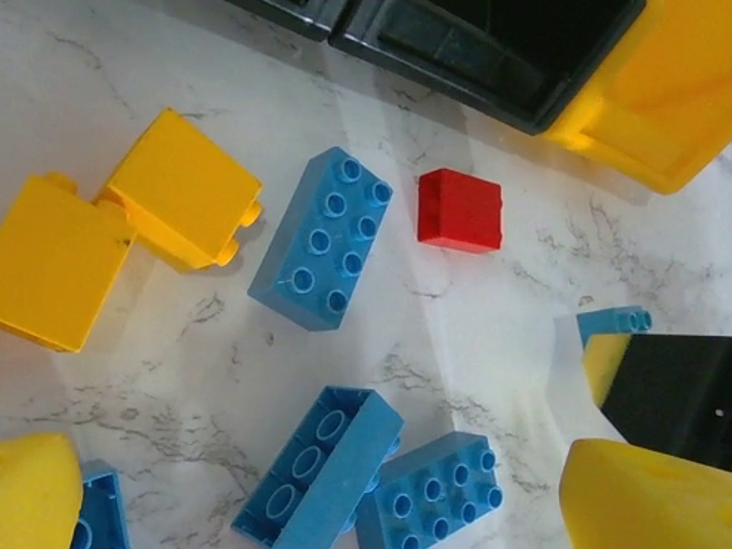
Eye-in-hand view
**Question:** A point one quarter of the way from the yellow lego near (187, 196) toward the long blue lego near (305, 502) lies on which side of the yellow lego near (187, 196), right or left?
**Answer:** right

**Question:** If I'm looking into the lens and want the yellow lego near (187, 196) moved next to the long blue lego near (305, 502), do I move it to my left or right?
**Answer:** left

